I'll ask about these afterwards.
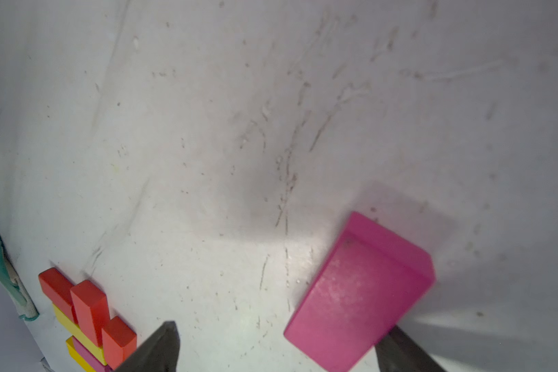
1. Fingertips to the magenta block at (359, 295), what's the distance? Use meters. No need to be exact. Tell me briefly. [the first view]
0.04 metres, roughly.
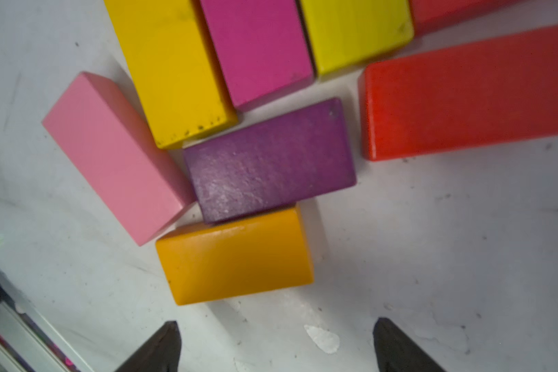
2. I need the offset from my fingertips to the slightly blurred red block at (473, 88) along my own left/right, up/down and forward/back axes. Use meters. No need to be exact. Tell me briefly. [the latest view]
That's 0.06 metres right, 0.09 metres up and 0.01 metres forward.
